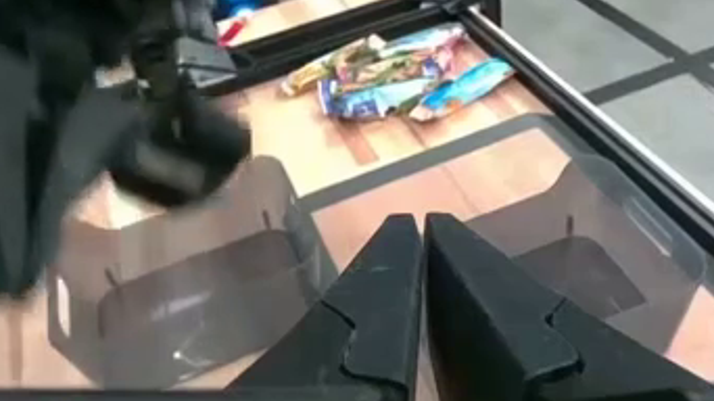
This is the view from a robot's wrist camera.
How far is the point at (78,61) from where the picture was taken?
1: 24 cm 2: 49 cm
1
How far from the point at (671,17) is the point at (259,287)?
1: 56 cm 2: 89 cm 3: 140 cm 4: 220 cm
4
What's the depth to the point at (236,132)?
1: 14 cm 2: 62 cm 3: 29 cm 4: 6 cm
3
Find which of the point at (671,17) and the point at (694,226) lies farther from the camera.
1: the point at (694,226) 2: the point at (671,17)
2
What depth does the camera see the point at (32,189) at?
1: 21 cm 2: 11 cm
1
What's the distance to the point at (667,90) from the camera position?
1: 201 cm 2: 51 cm 3: 101 cm
1
